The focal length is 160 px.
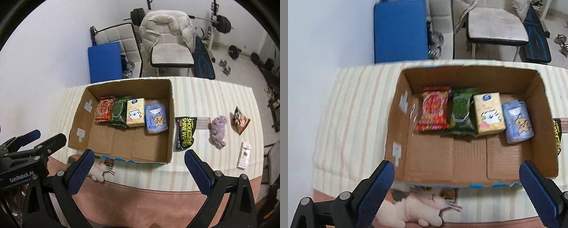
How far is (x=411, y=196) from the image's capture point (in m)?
0.358

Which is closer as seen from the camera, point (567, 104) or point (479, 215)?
point (479, 215)

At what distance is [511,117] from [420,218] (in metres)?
0.329

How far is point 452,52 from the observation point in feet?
2.831

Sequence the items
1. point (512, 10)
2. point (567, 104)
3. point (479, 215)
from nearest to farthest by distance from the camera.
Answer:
point (479, 215) < point (567, 104) < point (512, 10)

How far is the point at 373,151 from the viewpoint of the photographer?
1.379ft

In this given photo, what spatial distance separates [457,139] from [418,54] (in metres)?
0.574

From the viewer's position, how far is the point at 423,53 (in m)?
0.806

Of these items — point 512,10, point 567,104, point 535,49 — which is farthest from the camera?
point 535,49

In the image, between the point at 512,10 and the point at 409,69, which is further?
the point at 512,10

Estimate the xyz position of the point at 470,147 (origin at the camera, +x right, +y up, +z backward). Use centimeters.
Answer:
(9.8, -7.9, -37.1)

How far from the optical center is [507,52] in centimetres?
130.3

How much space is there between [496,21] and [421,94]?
90.7 cm

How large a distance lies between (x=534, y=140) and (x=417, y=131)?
292 mm

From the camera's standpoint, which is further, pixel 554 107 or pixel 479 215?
pixel 554 107

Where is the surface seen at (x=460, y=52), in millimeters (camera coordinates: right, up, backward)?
(266, 536, -1316)

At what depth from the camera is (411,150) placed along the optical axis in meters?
0.392

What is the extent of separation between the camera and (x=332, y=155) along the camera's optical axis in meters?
0.440

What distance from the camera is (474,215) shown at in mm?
315

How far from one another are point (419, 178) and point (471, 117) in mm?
191

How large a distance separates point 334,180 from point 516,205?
512 mm

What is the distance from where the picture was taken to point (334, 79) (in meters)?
0.552

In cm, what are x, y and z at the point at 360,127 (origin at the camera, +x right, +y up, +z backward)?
(-20.3, -3.9, -45.5)
